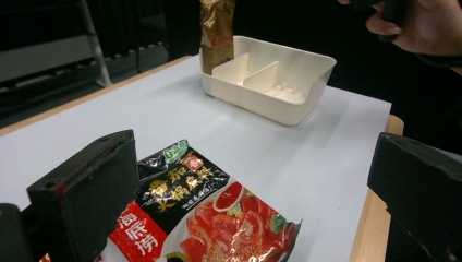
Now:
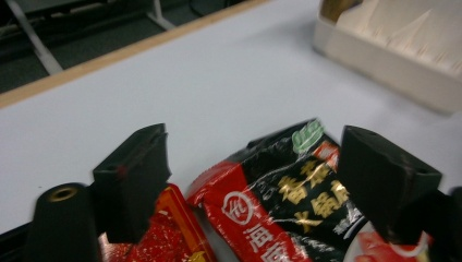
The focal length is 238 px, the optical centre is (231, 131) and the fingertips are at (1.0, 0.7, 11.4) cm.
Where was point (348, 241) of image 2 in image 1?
[187, 211]
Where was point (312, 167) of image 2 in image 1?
[175, 170]
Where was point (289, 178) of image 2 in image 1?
[158, 180]
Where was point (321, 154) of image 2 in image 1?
[185, 161]
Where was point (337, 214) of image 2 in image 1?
[187, 197]
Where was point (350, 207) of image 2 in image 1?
[196, 191]
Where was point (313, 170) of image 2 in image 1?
[175, 172]
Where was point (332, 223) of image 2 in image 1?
[183, 202]
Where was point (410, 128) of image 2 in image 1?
[263, 138]
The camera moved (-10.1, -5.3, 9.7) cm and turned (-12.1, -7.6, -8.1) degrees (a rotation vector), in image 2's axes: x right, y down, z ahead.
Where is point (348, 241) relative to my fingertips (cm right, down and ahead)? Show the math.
Match in image 1: (187, 211)
Lens distortion: small
With the camera's turn undone = (187, 211) rotated by (12.1, 7.6, 8.1) degrees = (214, 153)
Disparity in x = 214 − 348 = -134 px
Pixels from centre = 214 − 231 = -17 px
Depth = (focal length × move right − pixels from centre × move ahead) / disparity = (238 × (-10.1) − (-17) × 9.7) / (-134) = (-2403.8 − (-164.9)) / (-134) = -2238.9 / (-134) = 16.7 cm
Right of the camera = (x − centre x) × depth / focal length = (348 − 231) × 16.7 / 238 = 8.2 cm
Down from the camera = (y − centre y) × depth / focal length = (241 − 131) × 16.7 / 238 = 7.7 cm
Offset = (right, down, depth) − fingertips = (8.2, 7.7, 16.7) − (1.0, 0.7, 11.4) = (7.2, 7.0, 5.3) cm
Between the fingers? no
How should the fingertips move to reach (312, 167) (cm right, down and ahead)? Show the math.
Match in image 1: (175, 170)
Lens distortion: small
With the camera's turn undone = (175, 170) rotated by (12.1, 7.6, 8.1) degrees = (207, 113)
Disparity in x = 207 − 312 = -105 px
Pixels from centre = 207 − 231 = -24 px
Depth = (focal length × move right − pixels from centre × move ahead) / disparity = (238 × (-10.1) − (-24) × 9.7) / (-105) = (-2403.8 − (-232.8)) / (-105) = -2171 / (-105) = 20.7 cm
Right of the camera = (x − centre x) × depth / focal length = (312 − 231) × 20.7 / 238 = 7.0 cm
Down from the camera = (y − centre y) × depth / focal length = (167 − 131) × 20.7 / 238 = 3.1 cm
Offset = (right, down, depth) − fingertips = (7.0, 3.1, 20.7) − (1.0, 0.7, 11.4) = (6.0, 2.4, 9.3) cm
Between the fingers? no
